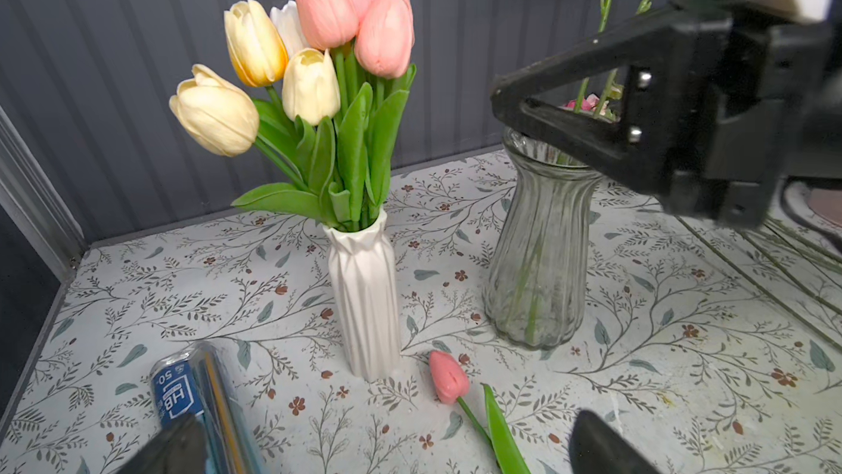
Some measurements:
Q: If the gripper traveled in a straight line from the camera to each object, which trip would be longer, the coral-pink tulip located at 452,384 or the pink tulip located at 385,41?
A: the coral-pink tulip
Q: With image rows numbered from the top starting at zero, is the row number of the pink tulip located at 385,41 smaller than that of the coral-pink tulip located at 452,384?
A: yes
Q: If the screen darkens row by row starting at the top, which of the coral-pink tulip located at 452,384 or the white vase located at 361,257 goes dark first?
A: the white vase
